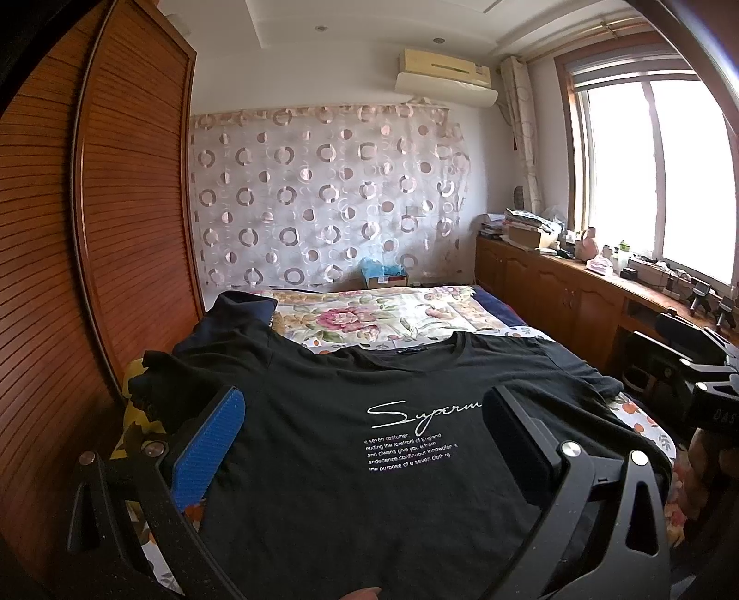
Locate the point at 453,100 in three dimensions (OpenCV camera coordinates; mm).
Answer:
(747, -1720, 1777)

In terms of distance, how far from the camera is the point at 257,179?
1823mm

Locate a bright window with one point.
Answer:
[656,176]

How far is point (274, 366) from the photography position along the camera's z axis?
1.168ft

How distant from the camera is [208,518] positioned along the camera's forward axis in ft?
0.591

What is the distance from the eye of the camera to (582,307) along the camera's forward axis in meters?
1.230

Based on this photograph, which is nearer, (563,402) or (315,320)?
(563,402)

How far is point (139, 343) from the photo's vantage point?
695 millimetres

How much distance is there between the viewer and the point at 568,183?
1.533 metres

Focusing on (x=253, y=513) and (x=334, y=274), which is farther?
(x=334, y=274)

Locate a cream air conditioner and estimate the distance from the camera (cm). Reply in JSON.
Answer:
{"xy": [444, 76], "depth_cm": 156.7}

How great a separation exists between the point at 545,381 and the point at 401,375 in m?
0.236

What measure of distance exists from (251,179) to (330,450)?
2.046 metres

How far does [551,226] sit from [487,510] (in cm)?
194.3

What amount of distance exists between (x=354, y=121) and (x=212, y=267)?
1.540 meters

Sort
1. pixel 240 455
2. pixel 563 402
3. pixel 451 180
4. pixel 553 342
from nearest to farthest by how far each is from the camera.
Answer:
1. pixel 240 455
2. pixel 563 402
3. pixel 553 342
4. pixel 451 180

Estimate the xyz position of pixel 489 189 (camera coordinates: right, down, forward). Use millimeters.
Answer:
(1089, -1044, 2121)

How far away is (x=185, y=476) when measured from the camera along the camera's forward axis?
62mm

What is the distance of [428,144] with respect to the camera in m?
1.909
